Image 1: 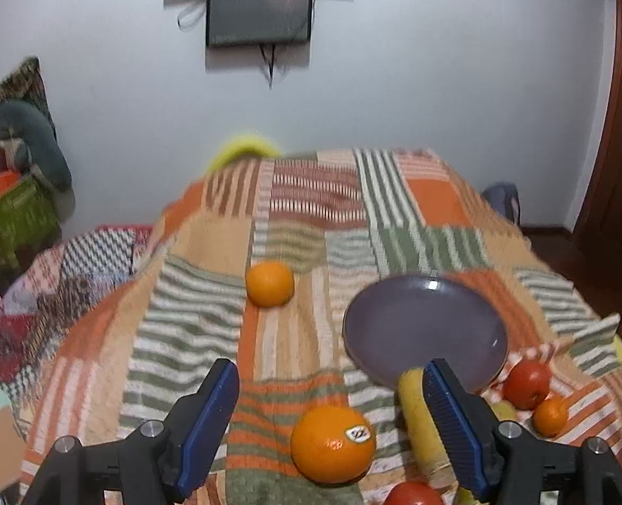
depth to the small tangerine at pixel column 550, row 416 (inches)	8
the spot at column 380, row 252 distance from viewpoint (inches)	20
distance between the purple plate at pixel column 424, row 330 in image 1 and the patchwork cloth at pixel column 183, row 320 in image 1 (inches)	11
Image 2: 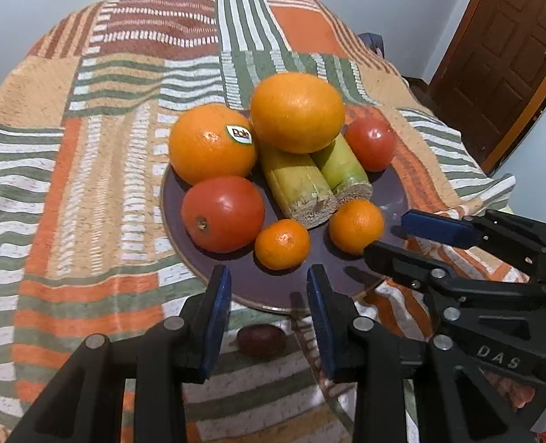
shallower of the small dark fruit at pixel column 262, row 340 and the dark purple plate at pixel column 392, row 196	small dark fruit
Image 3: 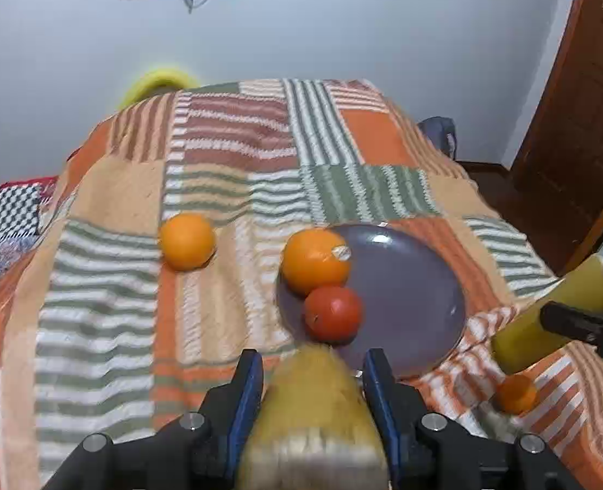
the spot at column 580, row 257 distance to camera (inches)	40
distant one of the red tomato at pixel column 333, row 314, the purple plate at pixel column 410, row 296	purple plate
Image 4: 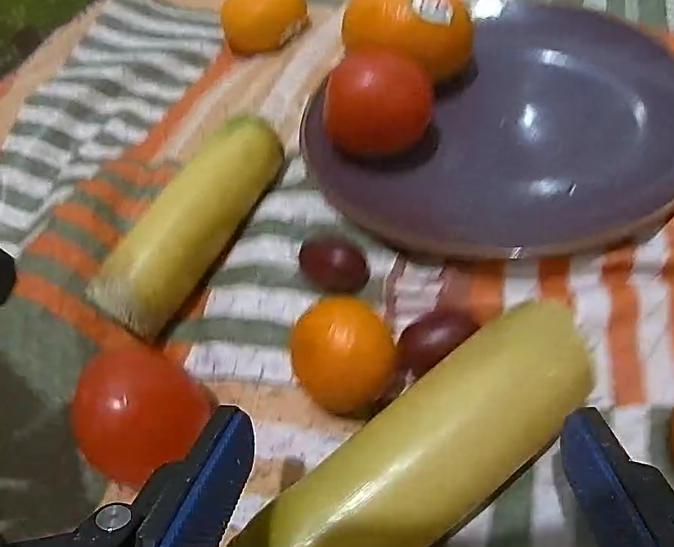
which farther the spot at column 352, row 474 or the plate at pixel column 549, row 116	plate at pixel column 549, row 116
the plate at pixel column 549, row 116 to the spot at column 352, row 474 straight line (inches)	7
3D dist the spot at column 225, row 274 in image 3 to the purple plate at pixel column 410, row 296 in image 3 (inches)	8
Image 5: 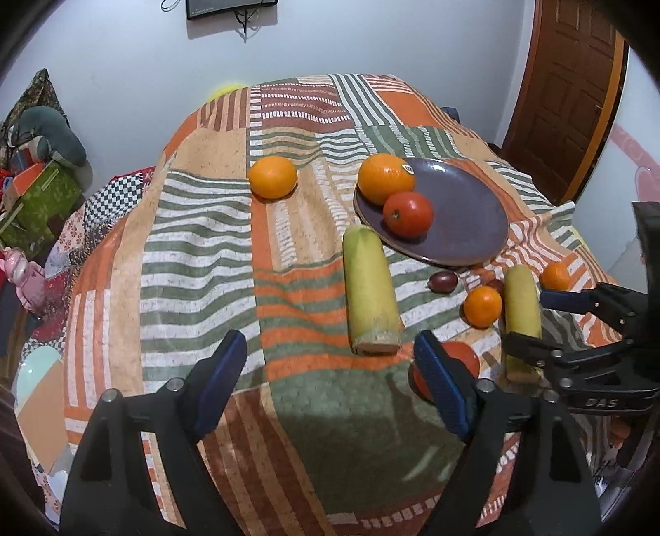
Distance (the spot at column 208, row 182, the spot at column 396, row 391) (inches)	13
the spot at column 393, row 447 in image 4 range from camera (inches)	5
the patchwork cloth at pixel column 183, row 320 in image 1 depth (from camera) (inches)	14
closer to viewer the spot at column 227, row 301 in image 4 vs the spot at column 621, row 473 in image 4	spot at column 621, row 473 in image 4
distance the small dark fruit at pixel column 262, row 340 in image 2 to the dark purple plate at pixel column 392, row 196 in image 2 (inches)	6
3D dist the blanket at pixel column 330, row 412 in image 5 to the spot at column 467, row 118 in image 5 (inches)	83
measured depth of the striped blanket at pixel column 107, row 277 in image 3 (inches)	12
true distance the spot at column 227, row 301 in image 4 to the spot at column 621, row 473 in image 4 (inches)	6
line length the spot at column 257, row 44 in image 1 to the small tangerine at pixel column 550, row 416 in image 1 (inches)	54
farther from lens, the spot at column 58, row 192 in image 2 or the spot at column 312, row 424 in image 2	spot at column 58, row 192 in image 2
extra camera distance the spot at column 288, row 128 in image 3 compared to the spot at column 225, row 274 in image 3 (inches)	8
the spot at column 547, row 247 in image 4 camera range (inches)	6
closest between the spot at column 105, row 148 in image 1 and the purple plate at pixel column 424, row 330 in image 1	purple plate at pixel column 424, row 330 in image 1
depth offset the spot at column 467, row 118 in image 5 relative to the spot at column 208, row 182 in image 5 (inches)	47
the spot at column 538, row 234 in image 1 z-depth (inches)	73
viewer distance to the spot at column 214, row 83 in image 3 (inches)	46
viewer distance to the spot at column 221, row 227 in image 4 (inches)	8
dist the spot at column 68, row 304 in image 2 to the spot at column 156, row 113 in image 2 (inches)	8
